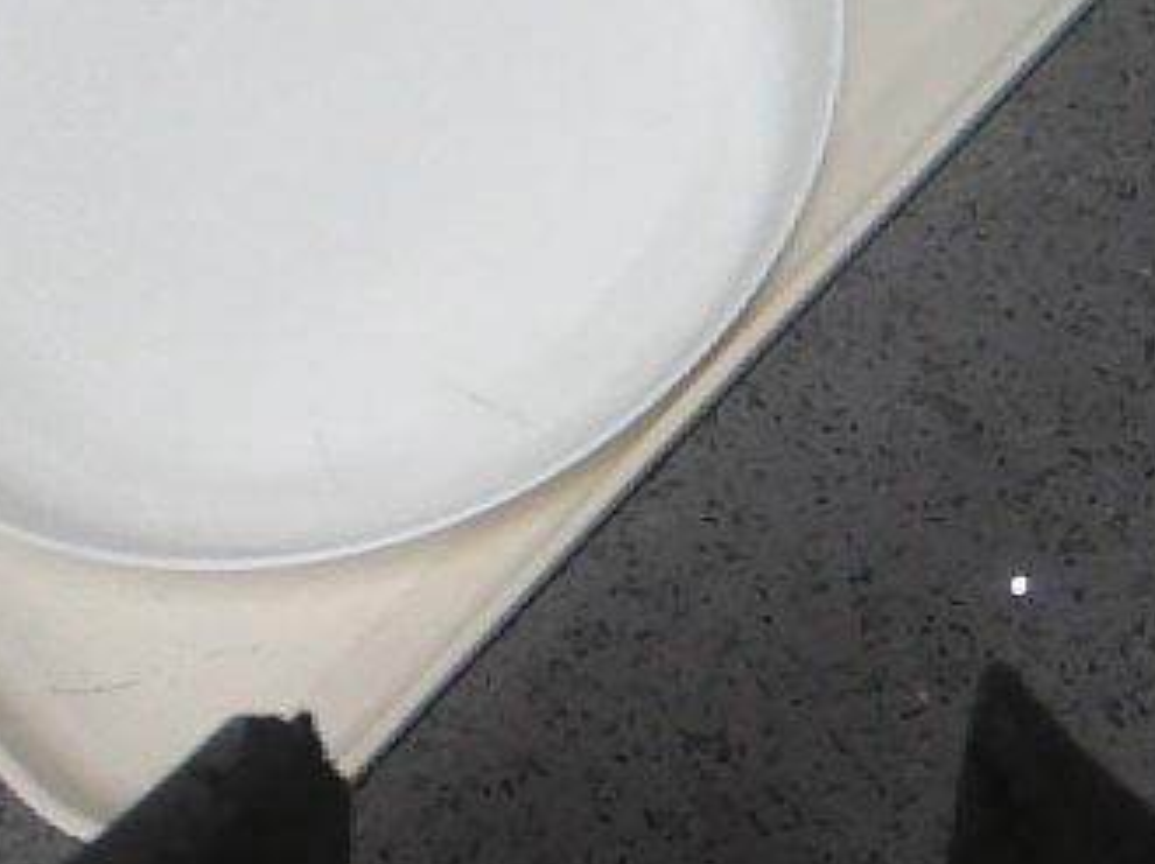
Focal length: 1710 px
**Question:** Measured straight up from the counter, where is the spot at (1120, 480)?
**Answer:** ~0 centimeters

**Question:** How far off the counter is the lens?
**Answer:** ~25 centimeters

